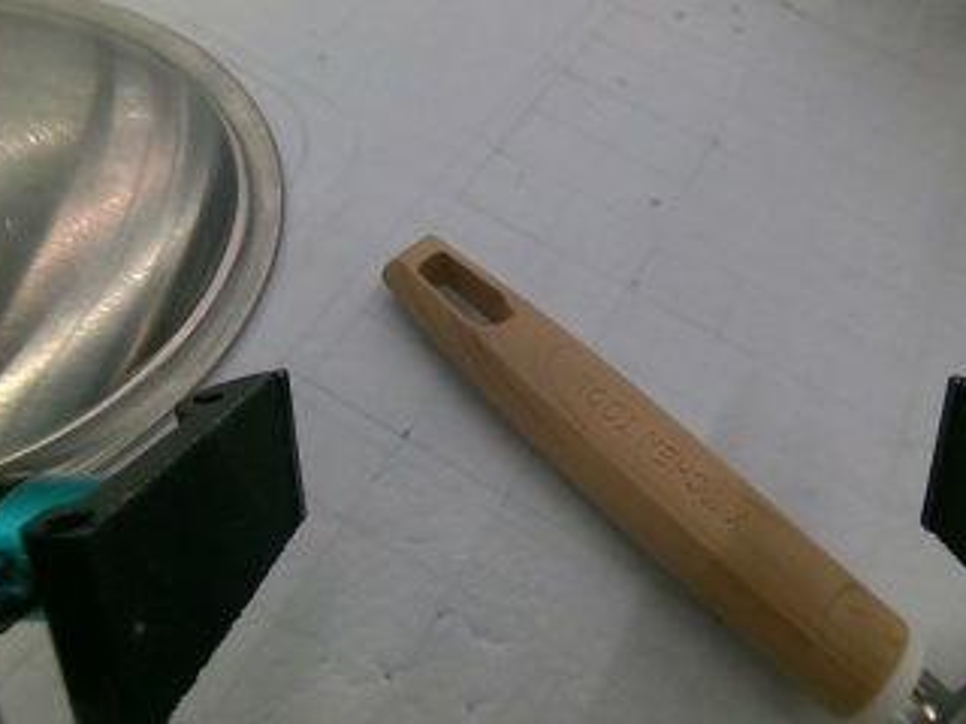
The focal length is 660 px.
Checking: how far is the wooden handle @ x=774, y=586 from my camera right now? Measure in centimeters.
roughly 10.7 cm
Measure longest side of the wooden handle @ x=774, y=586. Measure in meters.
roughly 0.115 m
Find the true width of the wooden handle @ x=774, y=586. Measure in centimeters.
roughly 2.1 cm
